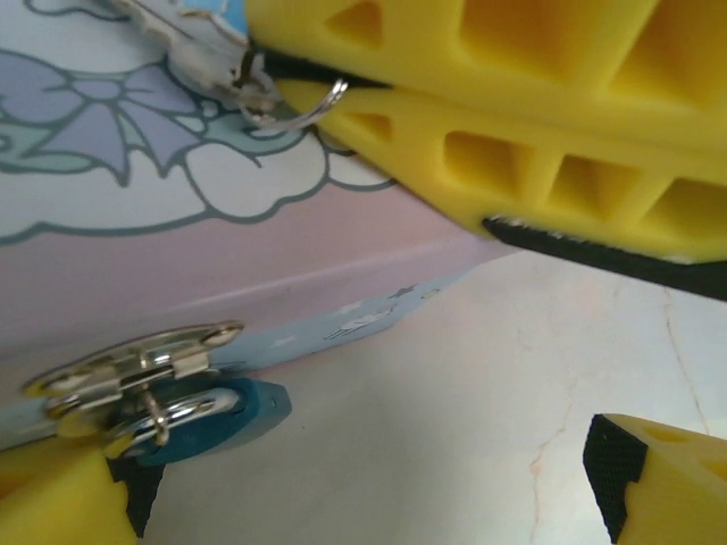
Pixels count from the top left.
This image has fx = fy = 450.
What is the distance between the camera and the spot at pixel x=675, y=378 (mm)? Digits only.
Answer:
198
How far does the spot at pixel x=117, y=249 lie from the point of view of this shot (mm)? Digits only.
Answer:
43
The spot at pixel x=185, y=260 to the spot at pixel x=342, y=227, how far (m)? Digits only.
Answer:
0.02
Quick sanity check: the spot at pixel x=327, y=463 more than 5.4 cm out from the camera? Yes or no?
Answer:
yes
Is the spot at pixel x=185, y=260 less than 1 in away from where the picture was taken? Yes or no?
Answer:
no
